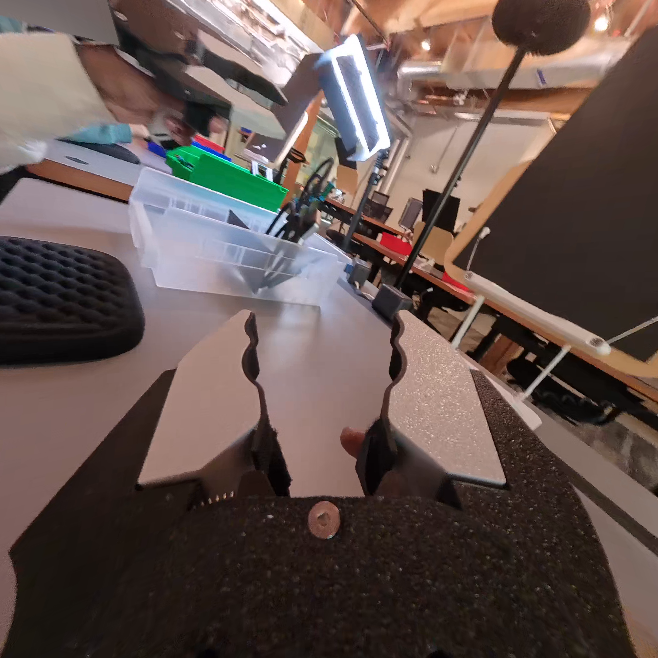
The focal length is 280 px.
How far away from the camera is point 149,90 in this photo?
0.245m

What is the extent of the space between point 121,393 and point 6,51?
29.0cm

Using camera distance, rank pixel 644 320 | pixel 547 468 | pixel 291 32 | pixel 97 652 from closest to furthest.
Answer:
pixel 97 652 < pixel 547 468 < pixel 644 320 < pixel 291 32

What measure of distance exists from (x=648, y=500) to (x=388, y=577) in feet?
2.018

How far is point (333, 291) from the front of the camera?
63.0cm

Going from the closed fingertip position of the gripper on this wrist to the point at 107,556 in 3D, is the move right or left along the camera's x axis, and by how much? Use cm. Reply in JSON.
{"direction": "left", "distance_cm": 3.7}

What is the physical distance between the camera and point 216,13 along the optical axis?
4672mm

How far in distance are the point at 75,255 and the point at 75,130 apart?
0.393 feet

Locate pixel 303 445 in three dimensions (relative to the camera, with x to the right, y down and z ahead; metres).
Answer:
(-0.021, 0.096, 0.228)

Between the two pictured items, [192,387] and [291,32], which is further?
[291,32]

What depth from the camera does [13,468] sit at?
14.1 centimetres

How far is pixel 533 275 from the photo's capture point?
421mm

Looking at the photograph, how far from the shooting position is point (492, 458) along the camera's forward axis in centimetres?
6.5

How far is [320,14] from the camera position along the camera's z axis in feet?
13.124

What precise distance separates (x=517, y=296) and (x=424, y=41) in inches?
208.44

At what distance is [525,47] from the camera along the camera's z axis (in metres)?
1.274

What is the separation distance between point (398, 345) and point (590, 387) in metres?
1.794

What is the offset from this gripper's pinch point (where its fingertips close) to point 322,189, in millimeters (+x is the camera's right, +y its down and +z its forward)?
(-9, -221, 307)

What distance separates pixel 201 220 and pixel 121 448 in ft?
0.999

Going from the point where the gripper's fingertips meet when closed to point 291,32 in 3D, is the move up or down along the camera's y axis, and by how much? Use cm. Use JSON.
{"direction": "up", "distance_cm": 415.7}

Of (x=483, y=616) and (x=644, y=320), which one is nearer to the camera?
(x=483, y=616)

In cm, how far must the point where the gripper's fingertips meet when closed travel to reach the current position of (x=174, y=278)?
28.2

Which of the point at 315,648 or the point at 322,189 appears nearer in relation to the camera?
the point at 315,648

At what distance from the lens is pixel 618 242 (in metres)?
0.371

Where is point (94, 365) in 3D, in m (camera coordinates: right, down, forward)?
(-0.179, 0.028, 0.211)

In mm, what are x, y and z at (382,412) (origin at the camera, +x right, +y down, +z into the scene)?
(15, 23, 77)

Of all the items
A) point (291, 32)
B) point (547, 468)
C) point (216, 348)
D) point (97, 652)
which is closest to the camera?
point (97, 652)
